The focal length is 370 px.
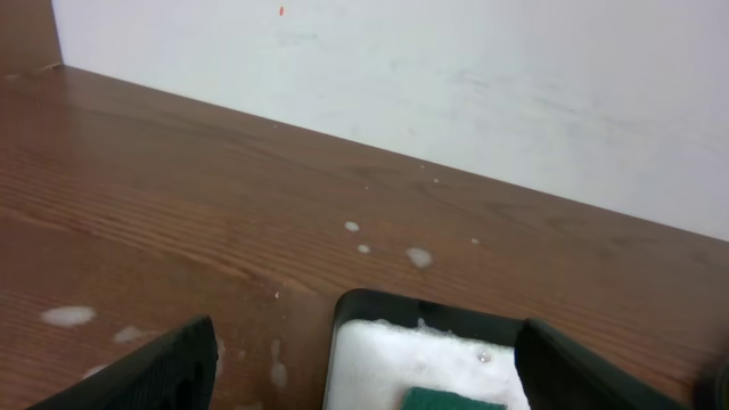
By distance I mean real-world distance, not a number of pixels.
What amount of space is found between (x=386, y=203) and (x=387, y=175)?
7.3cm

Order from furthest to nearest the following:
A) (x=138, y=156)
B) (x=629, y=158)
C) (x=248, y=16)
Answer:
1. (x=629, y=158)
2. (x=248, y=16)
3. (x=138, y=156)

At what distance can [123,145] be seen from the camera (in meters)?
0.43

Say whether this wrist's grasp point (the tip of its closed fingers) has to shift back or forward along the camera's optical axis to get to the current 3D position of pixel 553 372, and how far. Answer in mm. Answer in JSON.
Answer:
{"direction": "back", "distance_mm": 17}

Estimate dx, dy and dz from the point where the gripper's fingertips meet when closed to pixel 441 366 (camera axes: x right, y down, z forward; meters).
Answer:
(0.055, 0.084, 0.175)

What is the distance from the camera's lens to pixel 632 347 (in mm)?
354

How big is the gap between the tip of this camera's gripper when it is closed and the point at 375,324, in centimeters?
19.3

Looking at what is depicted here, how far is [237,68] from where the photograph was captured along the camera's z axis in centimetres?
54.4

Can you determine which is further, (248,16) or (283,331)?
(248,16)

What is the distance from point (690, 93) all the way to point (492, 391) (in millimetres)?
528

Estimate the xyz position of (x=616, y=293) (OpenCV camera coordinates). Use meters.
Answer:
(0.288, 0.101, 0.423)

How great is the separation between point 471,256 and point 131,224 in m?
0.34

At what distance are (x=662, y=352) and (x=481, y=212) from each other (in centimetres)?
23.8

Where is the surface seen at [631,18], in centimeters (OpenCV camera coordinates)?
(34.1, -24.1, 47.2)

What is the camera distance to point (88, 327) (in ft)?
0.79

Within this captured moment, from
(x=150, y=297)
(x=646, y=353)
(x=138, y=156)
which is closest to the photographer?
(x=150, y=297)

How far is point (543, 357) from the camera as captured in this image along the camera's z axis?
0.08 metres

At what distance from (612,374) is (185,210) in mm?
370

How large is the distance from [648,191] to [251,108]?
651mm

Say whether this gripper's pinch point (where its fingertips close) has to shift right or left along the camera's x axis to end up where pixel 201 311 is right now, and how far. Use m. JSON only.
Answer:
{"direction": "left", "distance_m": 0.122}

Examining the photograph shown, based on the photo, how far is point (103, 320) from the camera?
9.75 inches

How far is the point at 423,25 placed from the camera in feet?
1.62

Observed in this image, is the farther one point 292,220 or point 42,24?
point 42,24

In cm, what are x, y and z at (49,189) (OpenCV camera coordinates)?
(-29.3, -1.5, 33.7)

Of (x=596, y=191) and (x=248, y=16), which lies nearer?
(x=248, y=16)

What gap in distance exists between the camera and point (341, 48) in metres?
0.52

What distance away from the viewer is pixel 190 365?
0.270 ft
